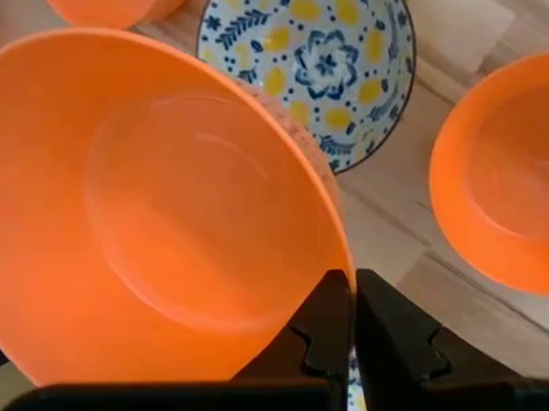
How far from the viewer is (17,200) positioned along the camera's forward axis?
142 mm

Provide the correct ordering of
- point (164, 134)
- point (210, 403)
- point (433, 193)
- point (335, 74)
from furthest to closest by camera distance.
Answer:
point (335, 74), point (433, 193), point (164, 134), point (210, 403)

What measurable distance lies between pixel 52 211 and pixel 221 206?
5.5 centimetres

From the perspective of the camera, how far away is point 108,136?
151 mm

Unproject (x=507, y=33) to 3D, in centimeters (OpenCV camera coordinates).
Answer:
(12.4, -9.2, 22.4)

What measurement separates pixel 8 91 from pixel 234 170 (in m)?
0.06

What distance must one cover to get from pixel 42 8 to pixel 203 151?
302 mm

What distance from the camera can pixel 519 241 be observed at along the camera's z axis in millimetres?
244

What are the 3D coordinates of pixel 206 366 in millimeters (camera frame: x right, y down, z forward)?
(-22, 54, 150)

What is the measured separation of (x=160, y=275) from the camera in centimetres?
16.6

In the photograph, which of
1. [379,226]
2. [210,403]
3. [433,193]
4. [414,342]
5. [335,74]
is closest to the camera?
[210,403]

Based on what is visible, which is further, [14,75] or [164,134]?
[164,134]

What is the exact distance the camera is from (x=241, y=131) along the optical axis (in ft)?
0.45

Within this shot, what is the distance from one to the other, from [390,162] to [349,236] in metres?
0.06

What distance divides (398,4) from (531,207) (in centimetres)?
13.7

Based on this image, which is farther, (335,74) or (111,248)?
(335,74)

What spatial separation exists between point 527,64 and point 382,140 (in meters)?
0.07

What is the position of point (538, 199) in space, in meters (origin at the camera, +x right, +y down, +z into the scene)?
(0.151, -0.004, 0.237)

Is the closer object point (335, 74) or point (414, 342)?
point (414, 342)

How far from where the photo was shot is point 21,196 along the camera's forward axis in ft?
0.47

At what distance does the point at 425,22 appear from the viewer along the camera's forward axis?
241mm

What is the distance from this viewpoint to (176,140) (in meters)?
0.15

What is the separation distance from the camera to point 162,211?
0.527 feet
